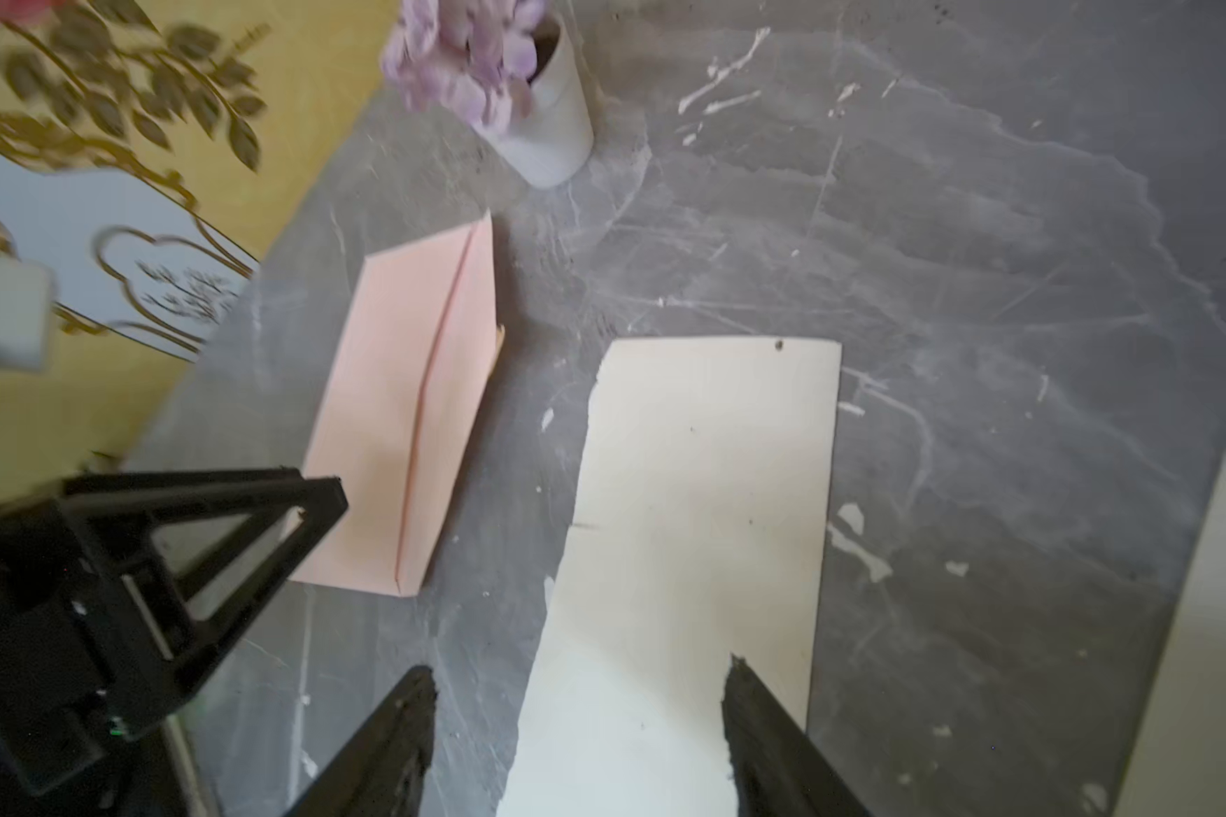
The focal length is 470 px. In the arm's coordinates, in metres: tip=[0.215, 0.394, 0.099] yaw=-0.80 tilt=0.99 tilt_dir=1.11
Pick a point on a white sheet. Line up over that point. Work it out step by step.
White sheet: at (687, 581)
Spot straight below the gripper: (688, 679)
Error right in the image ~ 0.003 m
Error up in the image ~ 0.032 m
Image right, in the arm's axes = (cos(yaw), sin(yaw)) = (cos(-0.80), sin(-0.80)) = (0.697, -0.717)
Image up, in the arm's axes = (-sin(yaw), cos(yaw)) = (0.717, 0.697)
Move = error right * image right + error up * image up = 0.003 * (0.697, -0.717) + 0.032 * (0.717, 0.697) = (0.025, 0.020) m
Target = tip + move = (0.215, 0.394) + (0.025, 0.020) = (0.240, 0.414) m
Length of the move = sqrt(0.025**2 + 0.020**2) = 0.032 m
Already lined up (within 0.02 m)? 0.032 >= 0.02, so no
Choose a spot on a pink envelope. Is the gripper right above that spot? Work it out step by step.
Pink envelope: at (421, 336)
Spot straight below the gripper: (688, 679)
Error right in the image ~ -0.153 m
Error up in the image ~ 0.180 m
Image right, in the arm's axes = (cos(yaw), sin(yaw)) = (cos(-0.80), sin(-0.80)) = (0.697, -0.717)
Image up, in the arm's axes = (-sin(yaw), cos(yaw)) = (0.717, 0.697)
Move = error right * image right + error up * image up = -0.153 * (0.697, -0.717) + 0.180 * (0.717, 0.697) = (0.022, 0.235) m
Target = tip + move = (0.215, 0.394) + (0.022, 0.235) = (0.237, 0.629) m
Length of the move = sqrt(0.022**2 + 0.235**2) = 0.236 m
Lined up (within 0.02 m)? 0.236 >= 0.02, so no
